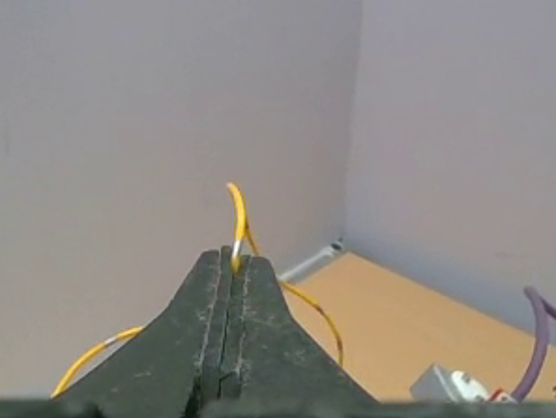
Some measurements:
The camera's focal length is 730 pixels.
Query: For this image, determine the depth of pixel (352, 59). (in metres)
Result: 1.019 m.
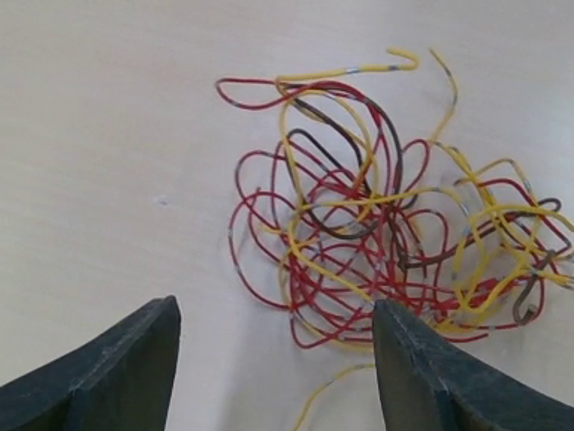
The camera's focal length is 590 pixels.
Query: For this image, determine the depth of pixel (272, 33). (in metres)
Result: 0.279 m.
